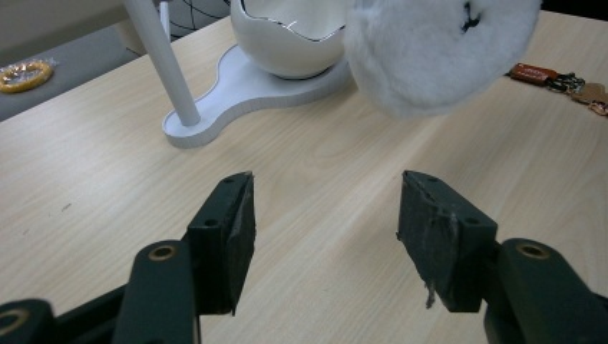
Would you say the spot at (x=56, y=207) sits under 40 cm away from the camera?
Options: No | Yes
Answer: Yes
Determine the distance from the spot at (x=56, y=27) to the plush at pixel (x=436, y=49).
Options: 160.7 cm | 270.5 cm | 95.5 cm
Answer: 160.7 cm
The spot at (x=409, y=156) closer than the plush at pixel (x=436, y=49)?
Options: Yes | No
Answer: No
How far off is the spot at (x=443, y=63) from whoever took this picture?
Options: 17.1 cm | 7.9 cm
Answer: 17.1 cm
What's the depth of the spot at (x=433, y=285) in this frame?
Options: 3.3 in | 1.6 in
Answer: 3.3 in
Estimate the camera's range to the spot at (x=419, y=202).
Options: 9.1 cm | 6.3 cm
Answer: 9.1 cm
